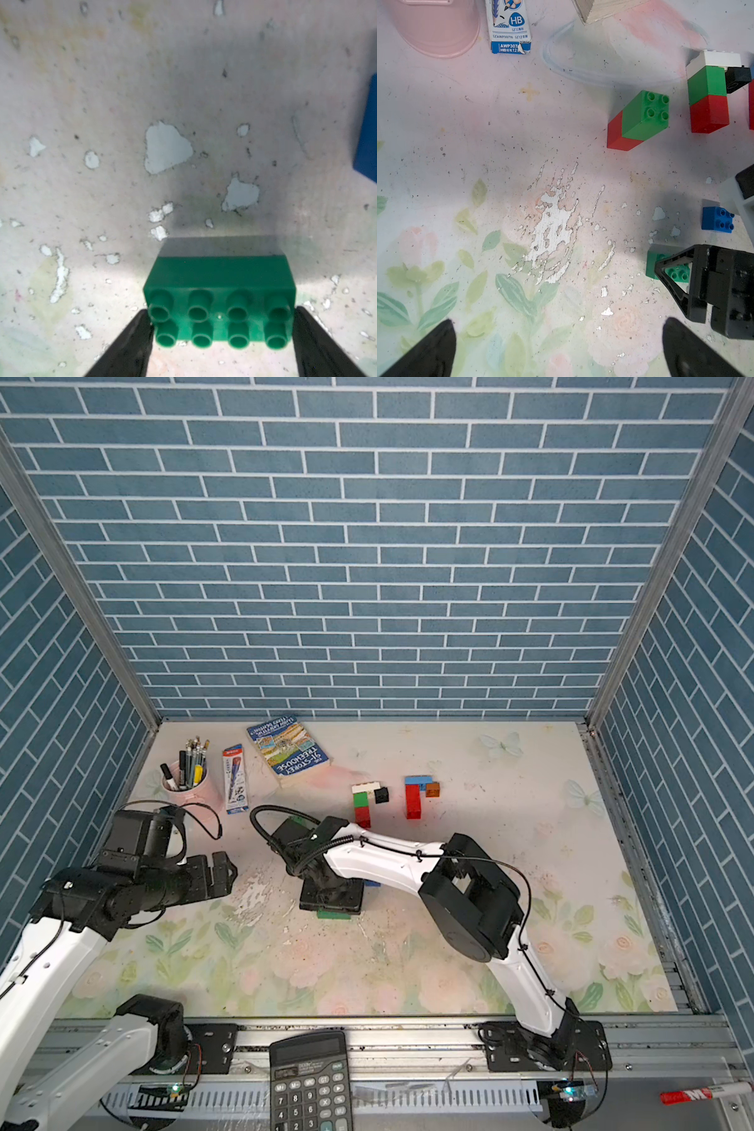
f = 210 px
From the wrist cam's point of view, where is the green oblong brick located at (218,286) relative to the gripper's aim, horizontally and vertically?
right: 0.000 metres, then up: 0.018 metres
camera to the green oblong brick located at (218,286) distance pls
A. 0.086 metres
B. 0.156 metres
A
